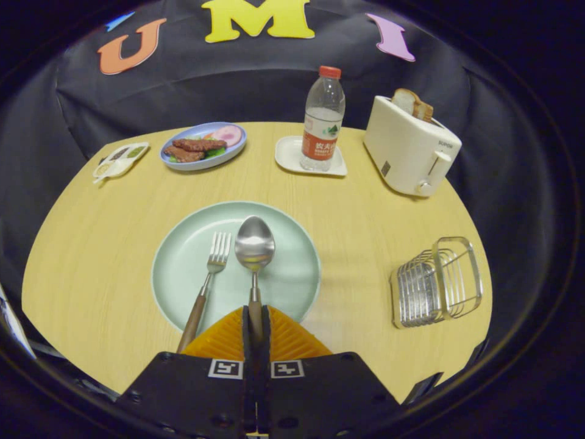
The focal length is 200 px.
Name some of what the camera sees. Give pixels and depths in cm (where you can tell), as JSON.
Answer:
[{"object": "pale green plate", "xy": [181, 267], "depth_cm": 22.0}, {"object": "water bottle", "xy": [322, 119]}, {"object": "small white tray", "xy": [290, 155], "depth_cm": 40.4}, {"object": "wire cutlery holder", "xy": [436, 284]}, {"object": "toaster", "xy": [409, 147], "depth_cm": 26.5}, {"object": "sauce dish", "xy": [120, 160], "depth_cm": 35.2}]

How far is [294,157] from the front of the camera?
0.403 meters

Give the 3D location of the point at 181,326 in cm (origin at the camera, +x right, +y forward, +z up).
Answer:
(-11.6, 15.9, -13.7)

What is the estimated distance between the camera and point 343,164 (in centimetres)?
38.3

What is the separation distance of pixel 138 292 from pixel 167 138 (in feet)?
1.655

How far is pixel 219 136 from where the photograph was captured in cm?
42.8

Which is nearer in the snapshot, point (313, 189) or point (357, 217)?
point (357, 217)

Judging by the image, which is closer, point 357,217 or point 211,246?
point 211,246

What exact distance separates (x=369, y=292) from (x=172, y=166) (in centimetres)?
43.2

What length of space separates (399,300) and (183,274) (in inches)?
11.15

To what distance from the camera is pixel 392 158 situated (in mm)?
322

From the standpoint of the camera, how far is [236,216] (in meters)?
0.276

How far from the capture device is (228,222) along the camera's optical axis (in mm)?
273

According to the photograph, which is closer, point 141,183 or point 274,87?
point 141,183

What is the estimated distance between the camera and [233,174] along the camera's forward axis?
1.172ft

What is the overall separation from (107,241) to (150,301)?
0.168 metres

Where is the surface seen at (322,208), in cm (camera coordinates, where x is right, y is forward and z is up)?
(4.9, 31.9, 2.0)

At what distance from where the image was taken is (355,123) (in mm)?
615
